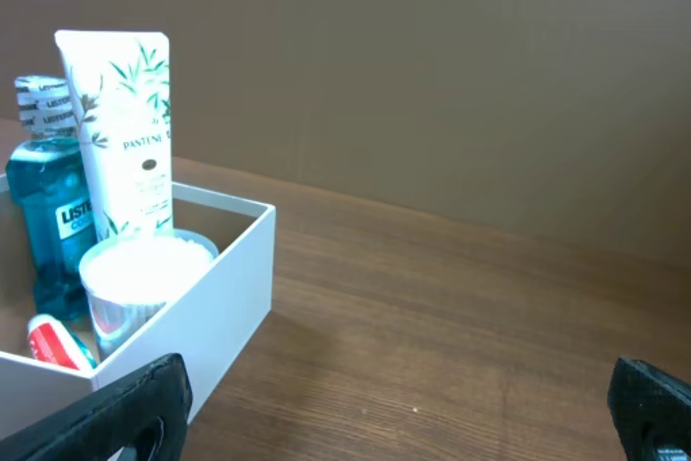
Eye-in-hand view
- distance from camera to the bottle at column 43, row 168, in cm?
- around 27.3 cm
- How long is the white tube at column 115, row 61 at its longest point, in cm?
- around 13.2 cm
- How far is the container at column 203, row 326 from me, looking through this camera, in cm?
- around 26.3 cm
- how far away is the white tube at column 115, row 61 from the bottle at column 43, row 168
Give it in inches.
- around 3.2 in
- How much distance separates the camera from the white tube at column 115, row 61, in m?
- around 0.269 m
